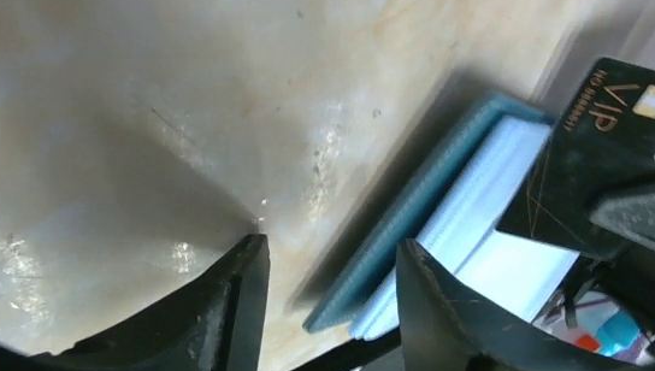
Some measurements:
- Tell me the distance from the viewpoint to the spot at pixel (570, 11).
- 167 millimetres.
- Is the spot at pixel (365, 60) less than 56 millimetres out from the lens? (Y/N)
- N.
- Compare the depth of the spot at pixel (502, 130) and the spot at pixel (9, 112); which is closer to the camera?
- The spot at pixel (9, 112).
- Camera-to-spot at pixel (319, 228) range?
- 165 millimetres.
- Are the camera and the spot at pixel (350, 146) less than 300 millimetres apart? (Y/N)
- Y.
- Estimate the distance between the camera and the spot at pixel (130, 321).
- 85 millimetres.
